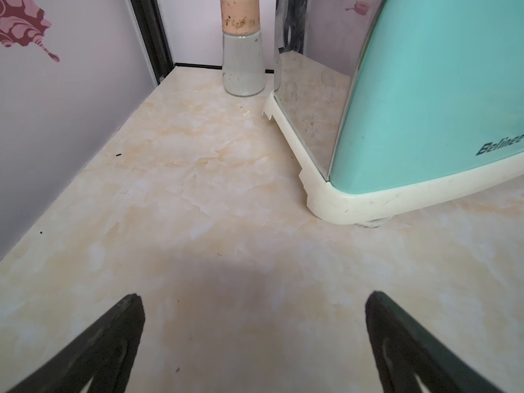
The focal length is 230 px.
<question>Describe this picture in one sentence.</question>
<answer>Two dark gripper fingers reach over a cream marbled surface towards a mint-green appliance with a white base, with a clear container with a tan top standing near the back corner.</answer>
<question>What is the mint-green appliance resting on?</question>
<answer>It is resting on the cream-coloured marbled surface.</answer>
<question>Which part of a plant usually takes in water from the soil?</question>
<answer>The roots usually take in water from the soil.</answer>
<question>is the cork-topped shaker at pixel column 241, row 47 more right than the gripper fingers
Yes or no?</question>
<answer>No.</answer>
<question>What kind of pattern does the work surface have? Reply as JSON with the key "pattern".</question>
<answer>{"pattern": "marbled"}</answer>
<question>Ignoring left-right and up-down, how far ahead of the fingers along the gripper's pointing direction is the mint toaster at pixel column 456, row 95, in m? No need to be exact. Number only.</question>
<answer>0.08</answer>
